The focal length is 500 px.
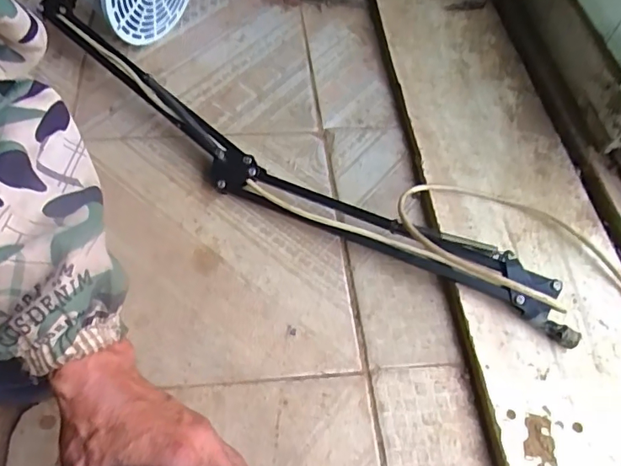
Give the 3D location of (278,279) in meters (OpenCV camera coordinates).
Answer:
(-0.032, 0.046, 0.488)

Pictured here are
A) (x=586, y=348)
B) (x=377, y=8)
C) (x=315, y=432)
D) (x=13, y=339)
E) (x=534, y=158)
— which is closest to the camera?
(x=13, y=339)

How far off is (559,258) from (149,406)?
414 mm

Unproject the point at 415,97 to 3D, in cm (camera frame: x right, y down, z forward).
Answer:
(12.6, -16.2, 60.2)

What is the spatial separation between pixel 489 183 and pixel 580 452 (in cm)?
27.2

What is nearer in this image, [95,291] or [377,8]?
[95,291]

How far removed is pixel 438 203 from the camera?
1.722ft

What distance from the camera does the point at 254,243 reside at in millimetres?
508

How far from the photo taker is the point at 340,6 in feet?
2.171

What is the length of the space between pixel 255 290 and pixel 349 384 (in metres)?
0.126

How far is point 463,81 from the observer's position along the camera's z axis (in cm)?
62.3

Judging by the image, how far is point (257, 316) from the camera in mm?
466

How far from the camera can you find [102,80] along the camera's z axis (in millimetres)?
601

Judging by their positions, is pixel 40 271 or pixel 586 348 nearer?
pixel 40 271

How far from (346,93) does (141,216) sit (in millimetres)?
283

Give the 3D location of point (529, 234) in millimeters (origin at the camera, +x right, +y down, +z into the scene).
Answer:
(226, 2, 521)

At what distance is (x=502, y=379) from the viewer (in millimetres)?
438

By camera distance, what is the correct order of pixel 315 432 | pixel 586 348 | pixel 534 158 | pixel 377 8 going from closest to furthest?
1. pixel 315 432
2. pixel 586 348
3. pixel 534 158
4. pixel 377 8

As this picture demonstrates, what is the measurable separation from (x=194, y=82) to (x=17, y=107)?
30.8 cm

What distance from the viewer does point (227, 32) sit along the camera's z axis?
65.7 centimetres

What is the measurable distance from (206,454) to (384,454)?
0.175 meters

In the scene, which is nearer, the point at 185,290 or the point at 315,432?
the point at 315,432

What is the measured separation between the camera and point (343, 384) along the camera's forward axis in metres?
0.440
